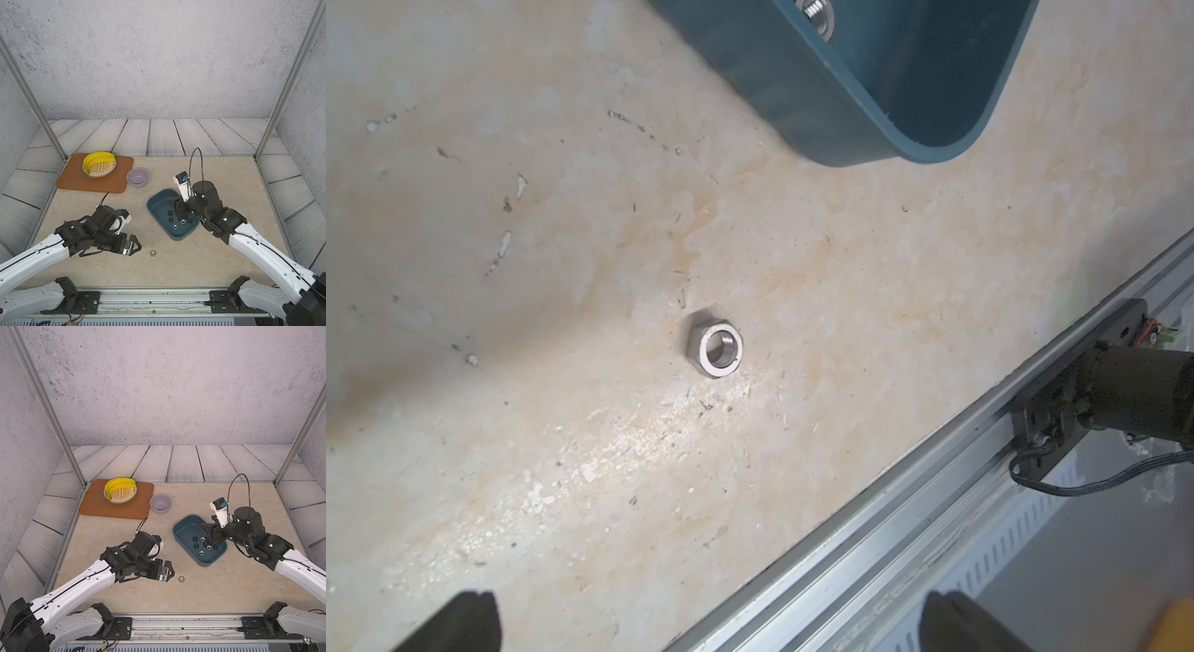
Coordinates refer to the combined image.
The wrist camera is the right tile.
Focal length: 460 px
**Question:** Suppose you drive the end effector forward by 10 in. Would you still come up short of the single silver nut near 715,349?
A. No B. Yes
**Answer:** A

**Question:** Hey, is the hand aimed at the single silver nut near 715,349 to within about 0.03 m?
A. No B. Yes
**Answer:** B

